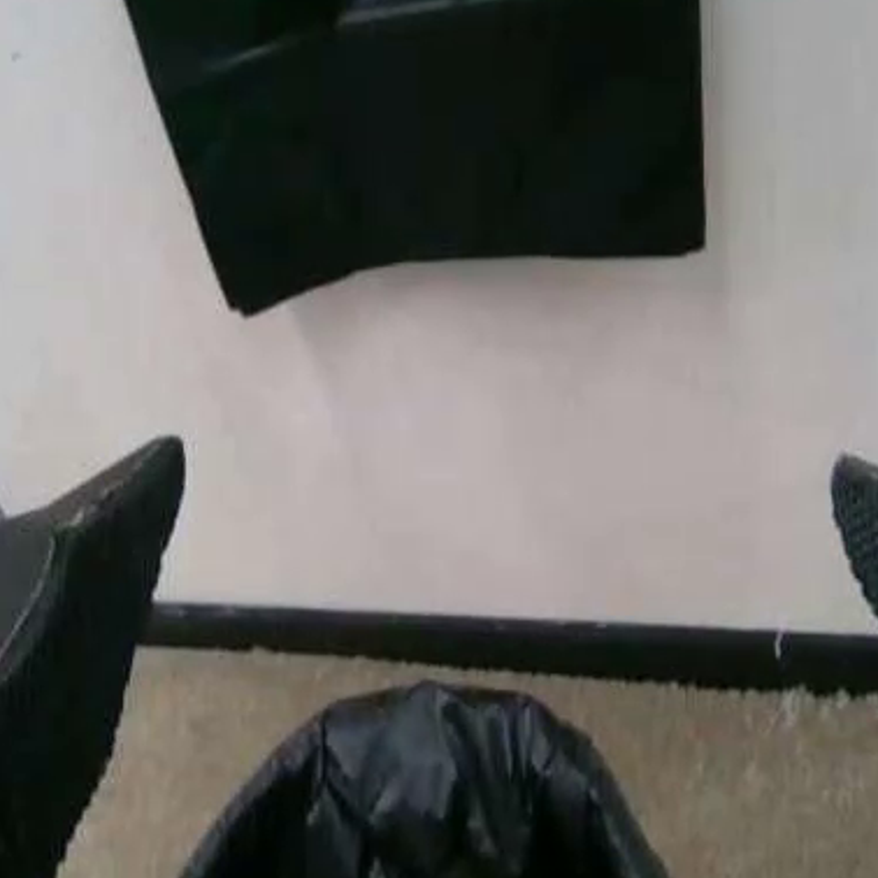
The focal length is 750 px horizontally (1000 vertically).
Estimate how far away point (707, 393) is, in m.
0.520
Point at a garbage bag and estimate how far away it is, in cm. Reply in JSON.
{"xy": [398, 75], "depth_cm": 42.0}
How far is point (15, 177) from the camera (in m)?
0.586
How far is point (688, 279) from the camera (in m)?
0.480
